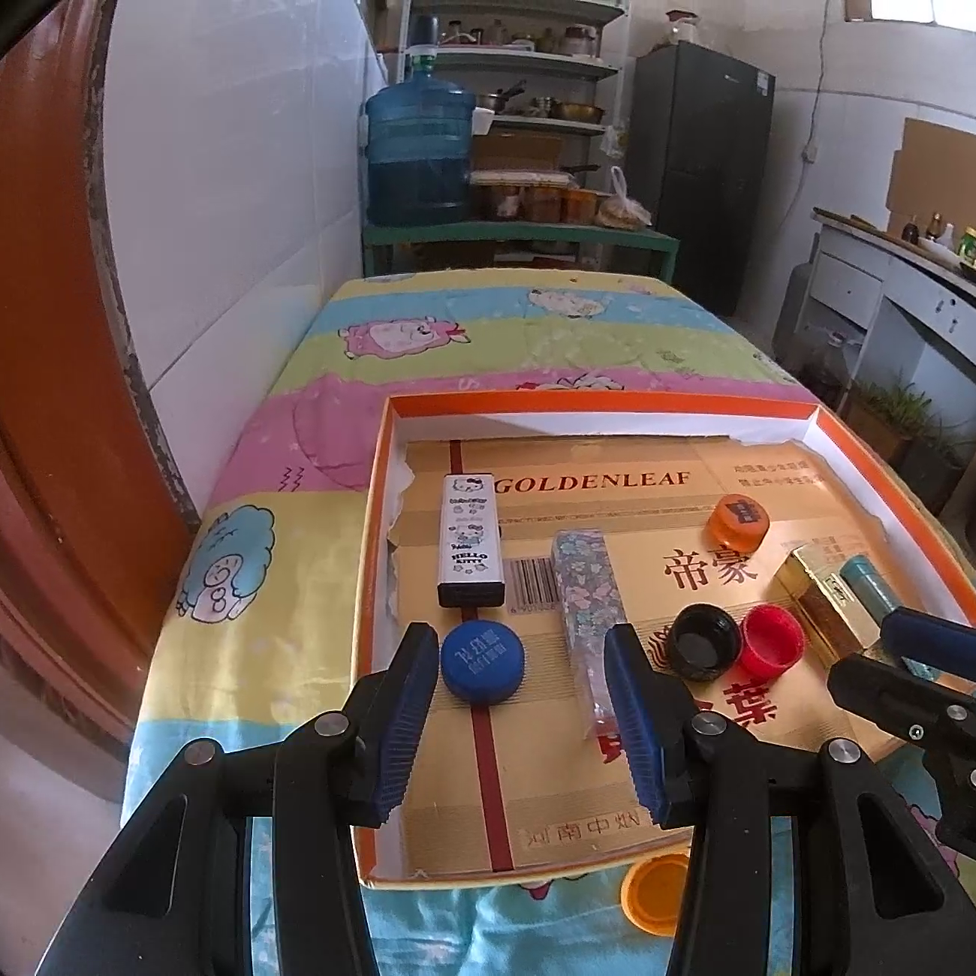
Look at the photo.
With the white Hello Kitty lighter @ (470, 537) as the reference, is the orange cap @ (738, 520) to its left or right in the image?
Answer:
right
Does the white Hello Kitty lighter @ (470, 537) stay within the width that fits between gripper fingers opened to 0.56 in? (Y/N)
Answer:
N
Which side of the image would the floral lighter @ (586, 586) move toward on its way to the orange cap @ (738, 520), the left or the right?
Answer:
right
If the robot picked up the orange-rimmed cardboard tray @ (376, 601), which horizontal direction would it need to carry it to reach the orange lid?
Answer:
right
